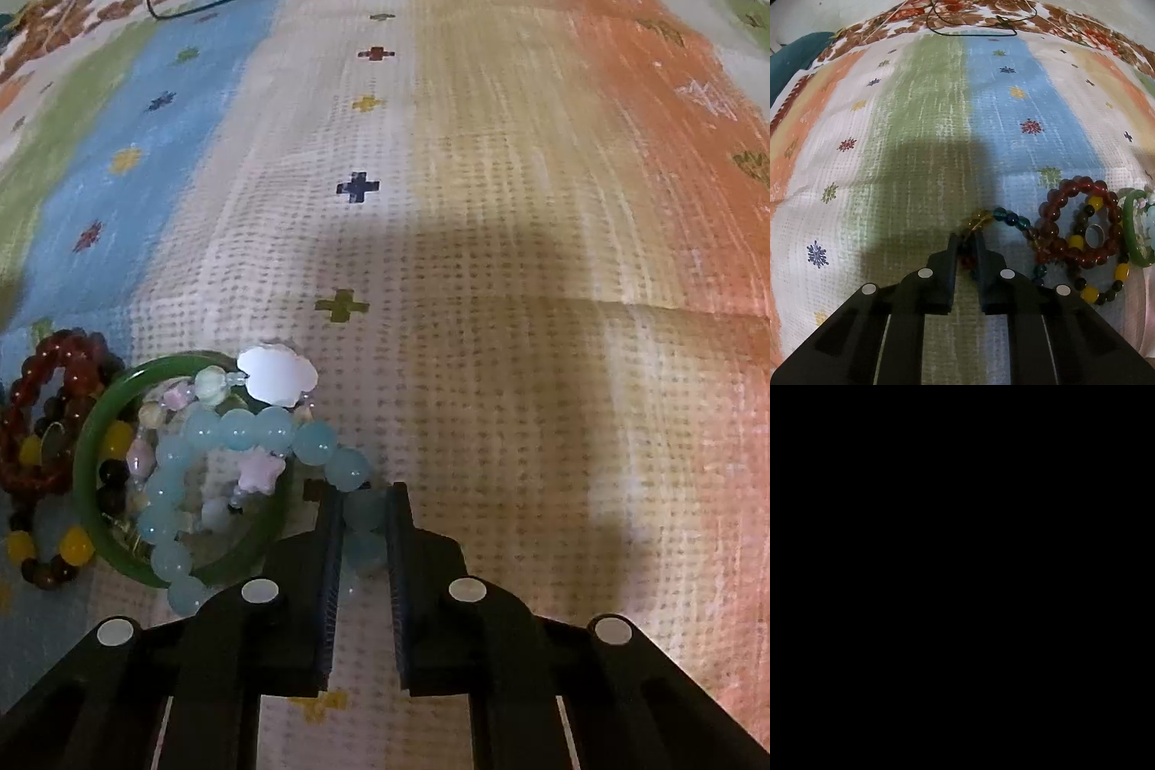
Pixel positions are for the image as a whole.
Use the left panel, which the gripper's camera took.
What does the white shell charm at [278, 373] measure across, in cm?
About 2.3 cm.
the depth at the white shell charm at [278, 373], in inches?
About 5.0 in.
